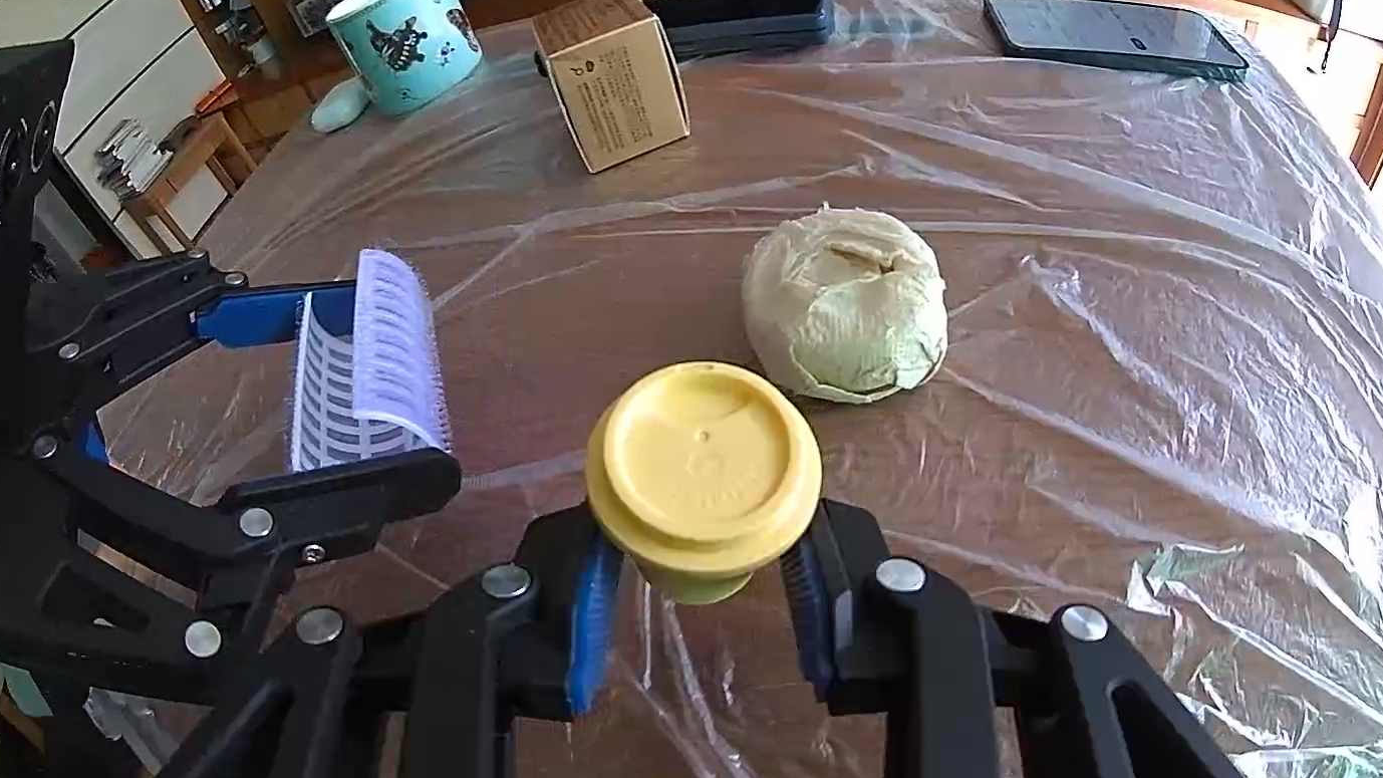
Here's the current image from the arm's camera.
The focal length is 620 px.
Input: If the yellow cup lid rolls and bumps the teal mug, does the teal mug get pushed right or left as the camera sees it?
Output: Left
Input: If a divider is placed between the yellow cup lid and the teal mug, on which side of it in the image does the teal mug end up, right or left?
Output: Left
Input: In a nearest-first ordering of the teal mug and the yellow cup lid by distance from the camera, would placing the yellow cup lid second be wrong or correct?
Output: Wrong
